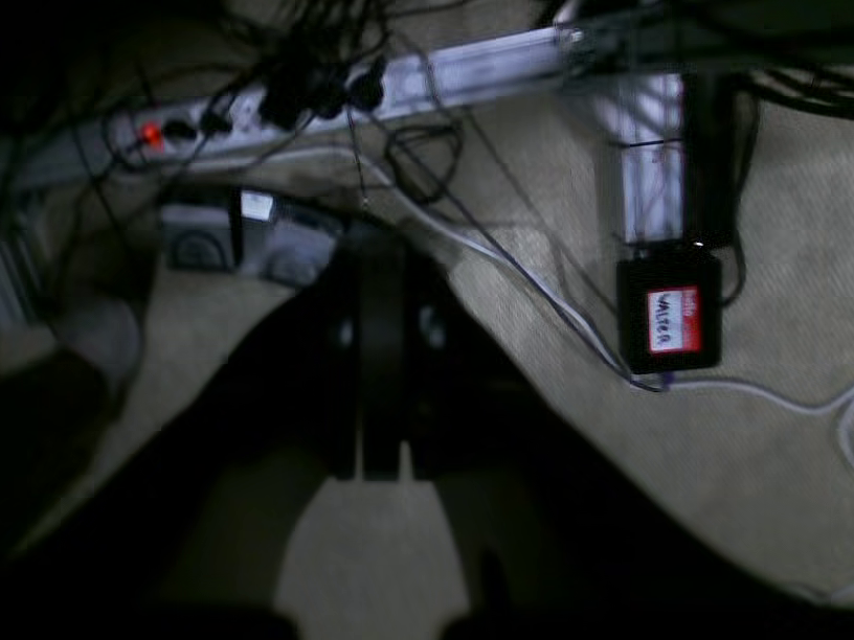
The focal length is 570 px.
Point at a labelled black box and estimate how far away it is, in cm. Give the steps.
Position in the image: (672, 320)
Endpoints: (668, 249), (673, 371)
Size in pixels = √((673 - 668)² + (371 - 249)²) = 122 px
Actual size ≈ 13.4 cm
Depth = focal length × actual size / size in pixels = 570 × 13.4 / 122 = 62.6 cm
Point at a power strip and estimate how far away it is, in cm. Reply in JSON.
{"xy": [249, 111], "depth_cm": 58.8}
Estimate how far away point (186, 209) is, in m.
0.680
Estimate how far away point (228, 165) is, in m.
0.696
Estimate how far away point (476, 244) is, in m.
0.702
